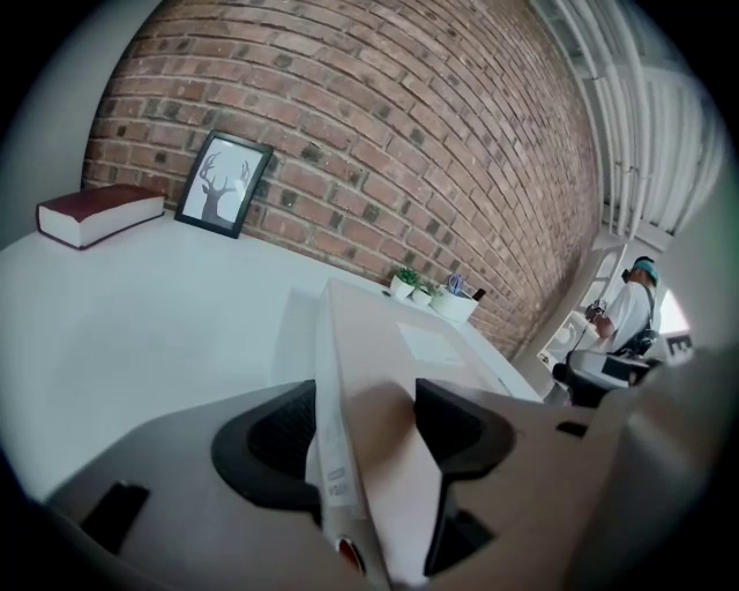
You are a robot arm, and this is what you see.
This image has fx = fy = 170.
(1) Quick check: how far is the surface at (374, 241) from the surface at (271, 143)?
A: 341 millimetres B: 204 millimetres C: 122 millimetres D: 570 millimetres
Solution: A
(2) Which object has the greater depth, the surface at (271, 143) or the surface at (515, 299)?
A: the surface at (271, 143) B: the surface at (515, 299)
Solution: B
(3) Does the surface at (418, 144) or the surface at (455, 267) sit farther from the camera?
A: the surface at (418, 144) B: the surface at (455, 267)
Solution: B
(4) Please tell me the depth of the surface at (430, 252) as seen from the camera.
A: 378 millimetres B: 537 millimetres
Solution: B
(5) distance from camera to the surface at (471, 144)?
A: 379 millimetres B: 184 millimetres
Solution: A
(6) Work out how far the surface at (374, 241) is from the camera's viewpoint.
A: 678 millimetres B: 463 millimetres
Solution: B
